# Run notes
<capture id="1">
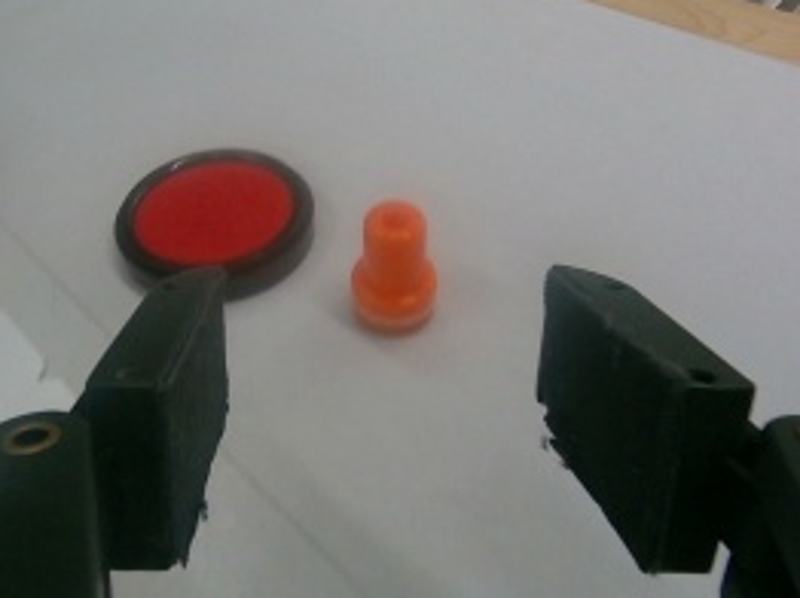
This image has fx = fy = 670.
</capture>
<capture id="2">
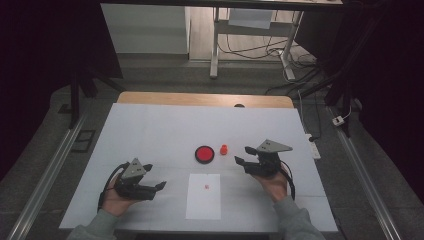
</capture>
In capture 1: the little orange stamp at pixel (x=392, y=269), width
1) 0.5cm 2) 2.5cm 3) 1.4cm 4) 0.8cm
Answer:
2)
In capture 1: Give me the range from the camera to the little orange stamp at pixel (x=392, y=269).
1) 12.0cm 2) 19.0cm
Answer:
2)
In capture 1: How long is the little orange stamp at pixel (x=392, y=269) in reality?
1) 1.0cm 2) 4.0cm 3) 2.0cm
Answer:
2)
